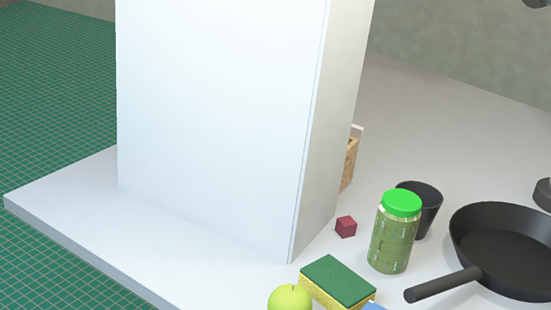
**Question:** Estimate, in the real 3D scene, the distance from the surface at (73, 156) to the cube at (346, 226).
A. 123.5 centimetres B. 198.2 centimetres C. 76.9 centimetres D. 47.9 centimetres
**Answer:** B. 198.2 centimetres

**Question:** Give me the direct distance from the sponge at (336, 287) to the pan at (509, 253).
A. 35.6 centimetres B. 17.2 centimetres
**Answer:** A. 35.6 centimetres

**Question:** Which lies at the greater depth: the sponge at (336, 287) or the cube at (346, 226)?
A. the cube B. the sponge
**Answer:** A. the cube

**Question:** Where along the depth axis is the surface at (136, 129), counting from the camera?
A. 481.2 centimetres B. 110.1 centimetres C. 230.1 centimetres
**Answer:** B. 110.1 centimetres

